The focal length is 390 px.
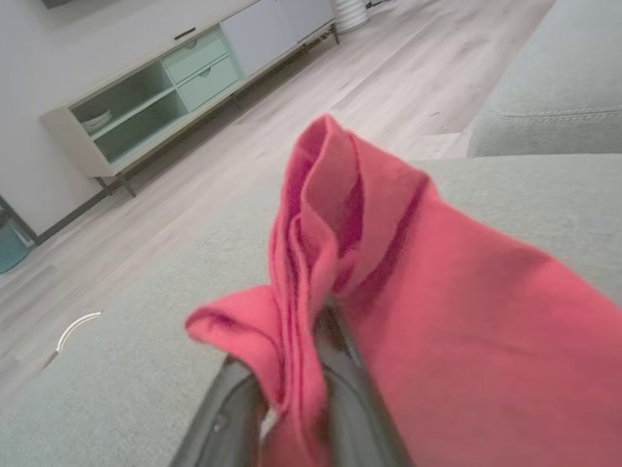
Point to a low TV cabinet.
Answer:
(194, 75)

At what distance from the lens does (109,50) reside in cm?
211.4

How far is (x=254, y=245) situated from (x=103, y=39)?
227.2 cm

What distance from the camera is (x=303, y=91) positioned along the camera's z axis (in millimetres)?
2276

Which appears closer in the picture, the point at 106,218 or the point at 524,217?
the point at 524,217

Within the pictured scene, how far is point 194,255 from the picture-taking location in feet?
1.32

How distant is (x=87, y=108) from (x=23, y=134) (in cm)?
34.6

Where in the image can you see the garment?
(493, 312)

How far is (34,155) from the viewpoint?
6.250ft

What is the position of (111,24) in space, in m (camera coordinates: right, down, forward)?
(-1.068, -1.115, 2.112)

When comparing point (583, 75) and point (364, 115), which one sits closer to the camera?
point (583, 75)

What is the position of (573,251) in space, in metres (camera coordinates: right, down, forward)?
(0.140, 0.010, 0.214)

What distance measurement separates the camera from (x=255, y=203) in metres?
0.45

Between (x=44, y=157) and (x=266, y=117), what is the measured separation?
45.80 inches

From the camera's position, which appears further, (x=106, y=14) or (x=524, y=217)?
(x=106, y=14)

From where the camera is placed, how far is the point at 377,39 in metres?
2.61

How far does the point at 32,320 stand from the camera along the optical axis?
130.3 cm

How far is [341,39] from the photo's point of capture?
3.09 meters

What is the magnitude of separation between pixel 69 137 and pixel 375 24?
229.3 cm
